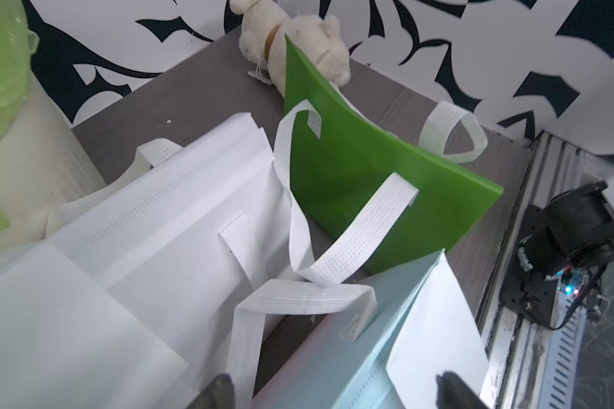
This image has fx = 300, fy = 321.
How far to the side of the end effector does the paper located at [31, 373] lie?
A. 14.9 centimetres right
B. 14.9 centimetres left
Answer: B
How far forward until the jaws are level with the paper located at [31, 373]?
A. 7.2 centimetres
B. 2.1 centimetres
C. 3.9 centimetres
D. 13.5 centimetres
Answer: C
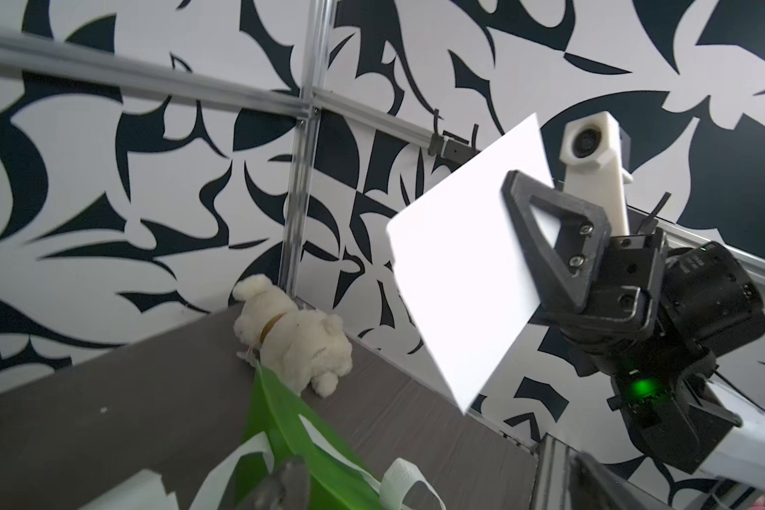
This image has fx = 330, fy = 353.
How far to the side of the end effector does the paper located at [461, 271] lie?
Answer: 1.4 centimetres right
How far forward until the jaws are level with the paper located at [461, 271]?
A. 30.9 centimetres
B. 58.4 centimetres
C. 8.6 centimetres
D. 16.3 centimetres
Answer: C
